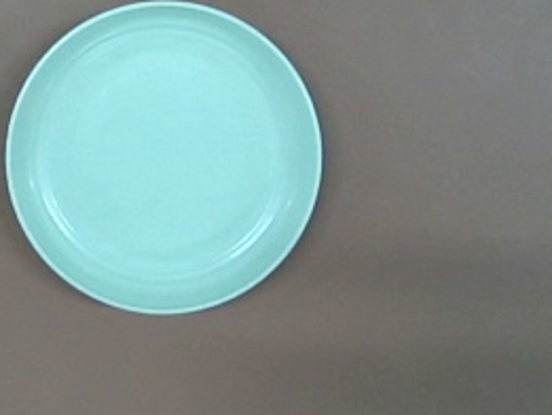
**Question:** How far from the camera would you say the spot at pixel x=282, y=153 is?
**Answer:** Maybe 537 mm.

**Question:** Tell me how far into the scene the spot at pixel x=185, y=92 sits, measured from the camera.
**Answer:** That's 524 mm.

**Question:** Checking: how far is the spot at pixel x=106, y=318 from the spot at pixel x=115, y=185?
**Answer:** Roughly 94 mm in a straight line.

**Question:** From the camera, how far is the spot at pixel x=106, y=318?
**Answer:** It's roughly 550 mm from the lens.

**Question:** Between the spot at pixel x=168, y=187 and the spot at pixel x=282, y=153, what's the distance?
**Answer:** 77 mm or so.

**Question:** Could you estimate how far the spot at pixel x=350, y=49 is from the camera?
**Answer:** 542 mm or so.

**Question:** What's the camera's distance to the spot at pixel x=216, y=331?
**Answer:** Roughly 563 mm.

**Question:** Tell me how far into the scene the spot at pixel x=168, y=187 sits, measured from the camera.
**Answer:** That's 534 mm.

